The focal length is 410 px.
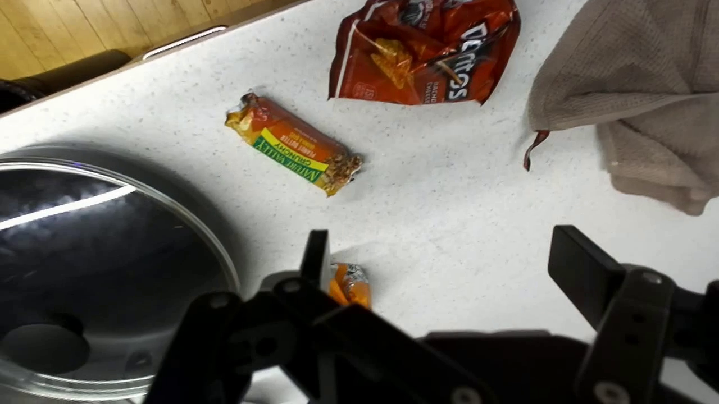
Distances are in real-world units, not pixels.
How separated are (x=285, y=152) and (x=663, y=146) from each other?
1.171ft

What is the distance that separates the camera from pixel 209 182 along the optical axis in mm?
397

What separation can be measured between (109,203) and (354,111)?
0.756 ft

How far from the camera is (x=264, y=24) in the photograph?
1.085 ft

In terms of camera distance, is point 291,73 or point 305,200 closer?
point 291,73

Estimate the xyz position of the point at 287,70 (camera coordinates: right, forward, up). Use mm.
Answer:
(-64, 352, 112)

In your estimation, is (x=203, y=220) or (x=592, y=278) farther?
(x=203, y=220)

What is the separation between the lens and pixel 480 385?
0.073m

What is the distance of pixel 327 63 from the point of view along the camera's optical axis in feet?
1.155

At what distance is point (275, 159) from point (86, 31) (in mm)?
1039

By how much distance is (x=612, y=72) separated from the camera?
358mm

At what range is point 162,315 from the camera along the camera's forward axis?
1.443 ft

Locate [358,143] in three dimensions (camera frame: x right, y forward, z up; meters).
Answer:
(-0.004, 0.395, 0.056)

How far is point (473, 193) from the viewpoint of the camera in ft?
1.445

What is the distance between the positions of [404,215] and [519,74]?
178mm

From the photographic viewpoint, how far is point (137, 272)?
1.329 feet

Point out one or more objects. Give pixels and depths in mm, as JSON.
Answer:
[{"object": "counter", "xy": [444, 185], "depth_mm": 431}, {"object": "Nature Valley bar", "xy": [295, 147], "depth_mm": 357}]

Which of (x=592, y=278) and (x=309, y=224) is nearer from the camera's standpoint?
(x=592, y=278)
